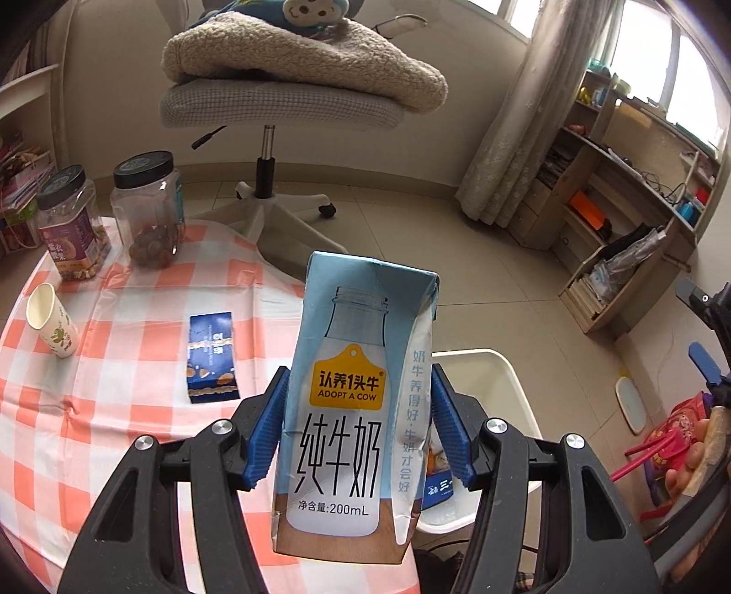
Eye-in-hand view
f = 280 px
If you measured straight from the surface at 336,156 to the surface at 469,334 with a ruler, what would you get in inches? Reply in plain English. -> Looks like 37.8 inches.
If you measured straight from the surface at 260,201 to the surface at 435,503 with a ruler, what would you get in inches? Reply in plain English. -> Looks like 32.6 inches.
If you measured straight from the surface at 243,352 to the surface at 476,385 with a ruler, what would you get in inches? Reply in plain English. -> Looks like 14.1 inches.
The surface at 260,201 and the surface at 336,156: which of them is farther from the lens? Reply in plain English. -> Farther: the surface at 336,156
